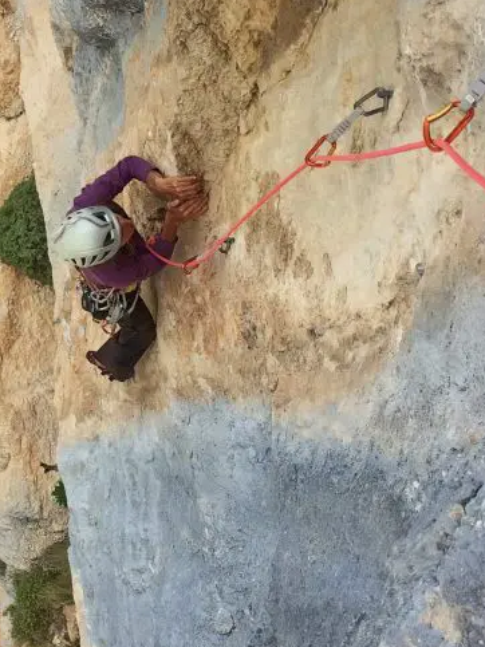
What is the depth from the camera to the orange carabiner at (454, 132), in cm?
395.5
